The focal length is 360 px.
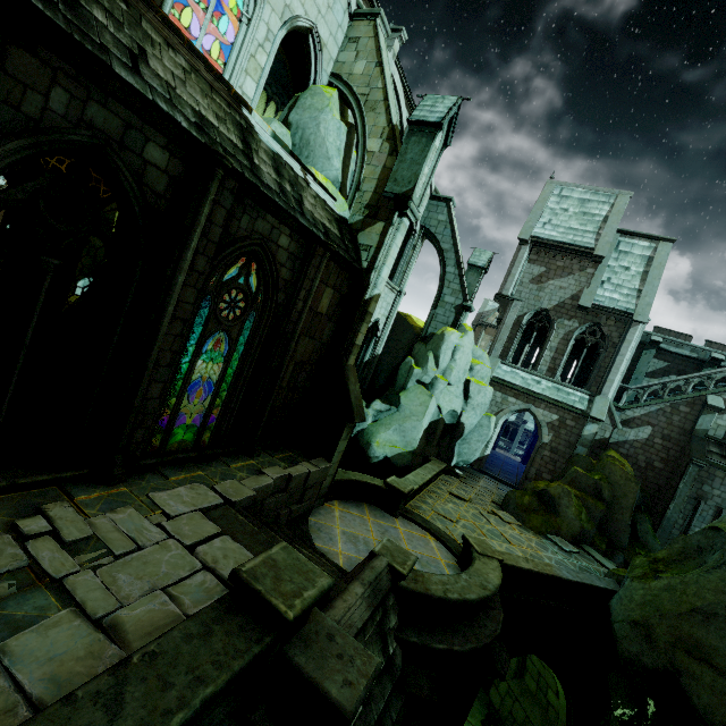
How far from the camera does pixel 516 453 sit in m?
45.6

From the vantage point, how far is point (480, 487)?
68.5 feet

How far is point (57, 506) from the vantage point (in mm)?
5105

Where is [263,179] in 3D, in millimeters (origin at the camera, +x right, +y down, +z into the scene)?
(-1963, -3623, 7180)

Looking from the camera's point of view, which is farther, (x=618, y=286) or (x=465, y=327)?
(x=618, y=286)

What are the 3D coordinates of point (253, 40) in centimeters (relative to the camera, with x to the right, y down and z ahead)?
(-294, -867, 975)

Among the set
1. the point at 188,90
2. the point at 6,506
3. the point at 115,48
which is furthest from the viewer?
the point at 188,90

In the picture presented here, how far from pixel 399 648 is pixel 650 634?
23.4 ft

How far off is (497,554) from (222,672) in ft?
32.4

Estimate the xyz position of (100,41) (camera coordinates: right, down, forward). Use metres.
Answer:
(-3.20, -3.91, 4.42)

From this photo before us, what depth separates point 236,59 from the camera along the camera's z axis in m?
9.73

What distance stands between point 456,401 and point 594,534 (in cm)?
937

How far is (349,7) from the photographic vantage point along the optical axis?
474 inches

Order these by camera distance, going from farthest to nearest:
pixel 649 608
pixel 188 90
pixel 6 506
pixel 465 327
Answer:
pixel 465 327 → pixel 649 608 → pixel 188 90 → pixel 6 506

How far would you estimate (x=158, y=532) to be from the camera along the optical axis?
5.48 metres

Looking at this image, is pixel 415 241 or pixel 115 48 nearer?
pixel 115 48

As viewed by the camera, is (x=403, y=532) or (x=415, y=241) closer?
(x=403, y=532)

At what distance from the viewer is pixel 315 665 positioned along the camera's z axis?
13.5 feet

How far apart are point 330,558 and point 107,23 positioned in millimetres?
10607

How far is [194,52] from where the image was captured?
6266mm

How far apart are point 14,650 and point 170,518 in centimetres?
261

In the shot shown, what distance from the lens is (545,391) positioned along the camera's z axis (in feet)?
76.6

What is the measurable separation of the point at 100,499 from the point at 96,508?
0.80ft
